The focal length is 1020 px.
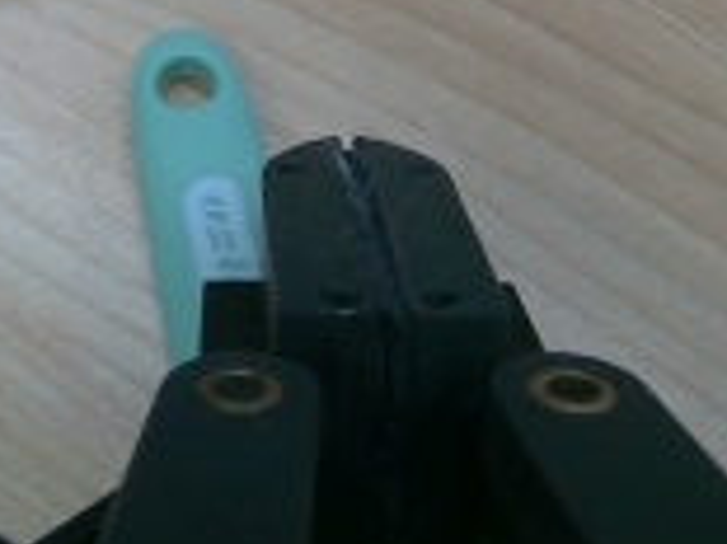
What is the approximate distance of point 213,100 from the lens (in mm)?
135

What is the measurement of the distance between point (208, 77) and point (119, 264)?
0.027 m

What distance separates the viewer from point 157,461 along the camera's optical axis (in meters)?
0.064

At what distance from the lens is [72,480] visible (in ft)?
0.400

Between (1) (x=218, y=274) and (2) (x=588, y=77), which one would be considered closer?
(1) (x=218, y=274)

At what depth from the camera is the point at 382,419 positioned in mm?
80

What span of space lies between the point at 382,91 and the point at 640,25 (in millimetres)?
39

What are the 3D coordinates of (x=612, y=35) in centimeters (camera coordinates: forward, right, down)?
(14.6, 3.5, -3.4)

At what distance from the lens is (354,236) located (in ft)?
0.294

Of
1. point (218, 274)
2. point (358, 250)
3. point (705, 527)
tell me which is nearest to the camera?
point (705, 527)

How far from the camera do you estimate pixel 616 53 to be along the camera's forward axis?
0.476 ft

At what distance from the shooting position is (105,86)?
0.443 feet

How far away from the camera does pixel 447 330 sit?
0.258 feet

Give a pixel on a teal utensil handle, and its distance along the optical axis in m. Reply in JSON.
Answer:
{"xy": [189, 161], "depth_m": 0.126}

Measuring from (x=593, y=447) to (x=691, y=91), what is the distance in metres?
0.090

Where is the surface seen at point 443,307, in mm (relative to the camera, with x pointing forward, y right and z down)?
(81, 6, 3)

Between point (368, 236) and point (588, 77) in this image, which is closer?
point (368, 236)

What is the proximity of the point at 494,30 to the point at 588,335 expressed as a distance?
0.144 feet
